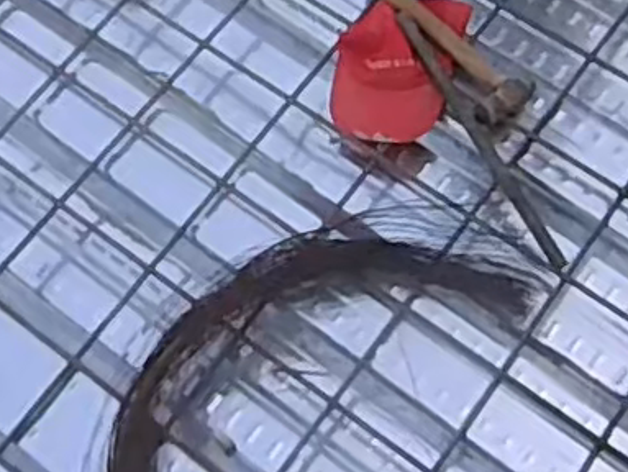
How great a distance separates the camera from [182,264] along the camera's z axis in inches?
51.02

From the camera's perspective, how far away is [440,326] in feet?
3.926

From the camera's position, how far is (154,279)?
1.304 metres

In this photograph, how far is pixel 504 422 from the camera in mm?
1146

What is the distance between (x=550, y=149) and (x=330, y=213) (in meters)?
0.301

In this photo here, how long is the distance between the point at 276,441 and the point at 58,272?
374 millimetres

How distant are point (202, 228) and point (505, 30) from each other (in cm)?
50.9

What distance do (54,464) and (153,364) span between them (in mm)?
172

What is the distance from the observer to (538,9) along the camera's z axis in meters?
1.390

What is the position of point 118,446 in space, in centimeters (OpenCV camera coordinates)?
(-23.0, 25.0, 119.1)

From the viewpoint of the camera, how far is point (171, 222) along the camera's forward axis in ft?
4.316

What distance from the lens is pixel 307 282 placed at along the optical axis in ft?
4.138

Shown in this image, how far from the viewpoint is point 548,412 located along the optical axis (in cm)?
113.7

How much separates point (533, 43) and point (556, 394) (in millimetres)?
504

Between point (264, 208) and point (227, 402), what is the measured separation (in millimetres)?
252

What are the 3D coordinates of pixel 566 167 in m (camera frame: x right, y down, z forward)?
(0.330, -0.089, 1.254)

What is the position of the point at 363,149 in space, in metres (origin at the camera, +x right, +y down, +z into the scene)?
(0.067, -0.116, 1.321)

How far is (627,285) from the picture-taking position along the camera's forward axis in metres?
1.203
